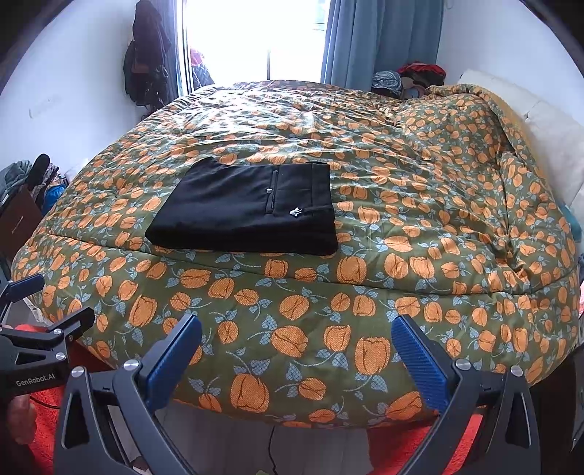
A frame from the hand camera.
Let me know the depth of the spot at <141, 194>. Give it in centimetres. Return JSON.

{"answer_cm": 43.9}

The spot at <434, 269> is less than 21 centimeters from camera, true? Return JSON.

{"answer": false}

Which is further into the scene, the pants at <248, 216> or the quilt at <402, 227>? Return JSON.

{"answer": "quilt"}

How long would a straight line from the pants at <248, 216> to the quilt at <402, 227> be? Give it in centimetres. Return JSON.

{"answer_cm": 28.9}

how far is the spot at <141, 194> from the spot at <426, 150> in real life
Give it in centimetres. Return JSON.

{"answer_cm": 89.2}

